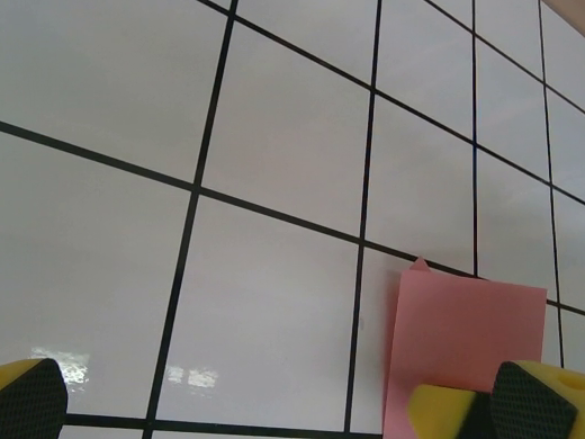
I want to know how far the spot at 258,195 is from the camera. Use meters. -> 0.220 meters.
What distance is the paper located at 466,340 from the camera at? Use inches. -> 9.7 inches.
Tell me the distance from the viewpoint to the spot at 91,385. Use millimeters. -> 163 millimeters.
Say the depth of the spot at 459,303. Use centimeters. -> 24.7 centimeters.
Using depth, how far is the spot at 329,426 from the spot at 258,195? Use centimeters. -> 11.7 centimeters.
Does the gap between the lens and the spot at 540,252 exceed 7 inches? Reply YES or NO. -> YES.
